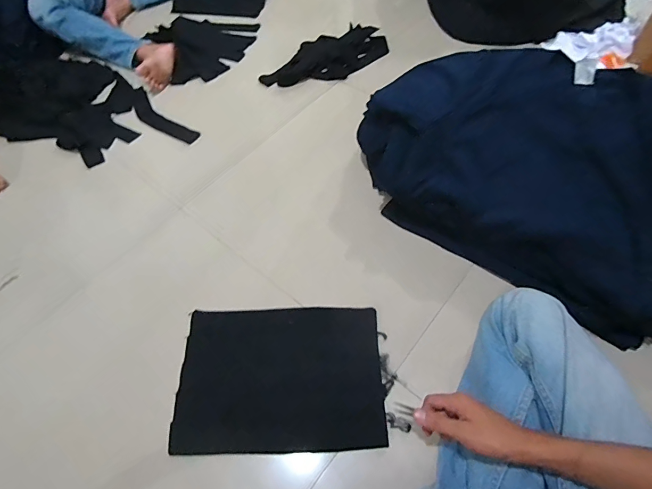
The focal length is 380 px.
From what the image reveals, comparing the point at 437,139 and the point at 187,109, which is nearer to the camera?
the point at 437,139

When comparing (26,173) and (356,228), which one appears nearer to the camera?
(356,228)

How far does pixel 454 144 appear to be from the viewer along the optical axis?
699mm

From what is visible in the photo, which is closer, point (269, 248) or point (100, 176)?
point (269, 248)

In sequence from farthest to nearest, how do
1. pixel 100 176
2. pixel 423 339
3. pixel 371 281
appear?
pixel 100 176 > pixel 371 281 > pixel 423 339

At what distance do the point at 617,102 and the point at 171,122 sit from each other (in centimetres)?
99.5

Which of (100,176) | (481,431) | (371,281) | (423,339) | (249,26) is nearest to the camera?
(481,431)

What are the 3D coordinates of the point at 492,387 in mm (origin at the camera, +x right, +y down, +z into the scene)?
(243, 210, 566)

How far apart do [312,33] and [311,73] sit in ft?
0.674

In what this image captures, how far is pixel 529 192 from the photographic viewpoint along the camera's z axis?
687 mm

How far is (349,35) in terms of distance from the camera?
1171 millimetres

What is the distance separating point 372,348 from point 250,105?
0.747m

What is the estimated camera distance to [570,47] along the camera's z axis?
1.076 meters

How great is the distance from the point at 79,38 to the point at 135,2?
0.332 meters

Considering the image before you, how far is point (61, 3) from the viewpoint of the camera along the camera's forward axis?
3.794 ft

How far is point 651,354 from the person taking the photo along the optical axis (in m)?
0.674

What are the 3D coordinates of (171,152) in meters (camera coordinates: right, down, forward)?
(-0.406, -0.241, 0.967)

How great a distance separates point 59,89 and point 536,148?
4.300 feet

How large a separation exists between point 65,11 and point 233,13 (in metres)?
0.541

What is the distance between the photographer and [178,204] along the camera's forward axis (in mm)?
884

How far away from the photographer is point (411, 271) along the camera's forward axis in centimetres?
77.6

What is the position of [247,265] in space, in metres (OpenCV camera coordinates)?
(-0.165, 0.044, 0.781)

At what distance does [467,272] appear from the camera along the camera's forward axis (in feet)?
2.466
